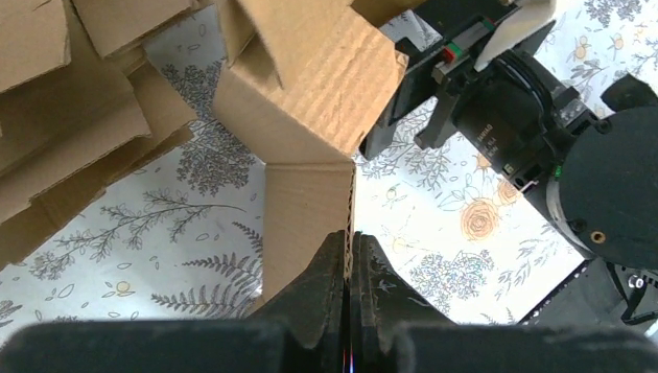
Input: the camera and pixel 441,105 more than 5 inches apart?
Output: Yes.
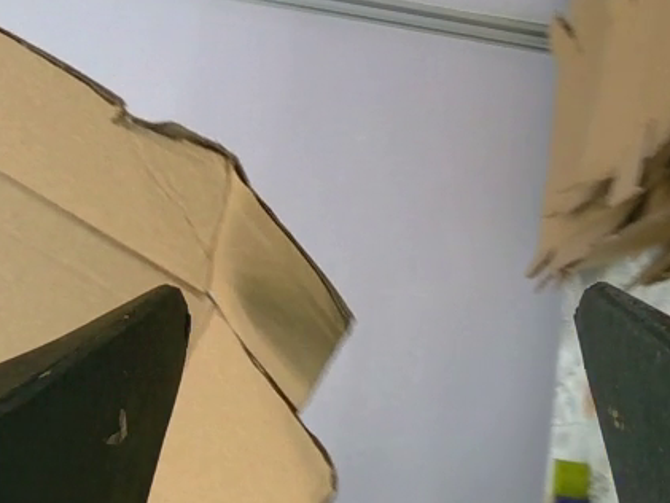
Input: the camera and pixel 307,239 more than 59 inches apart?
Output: No.
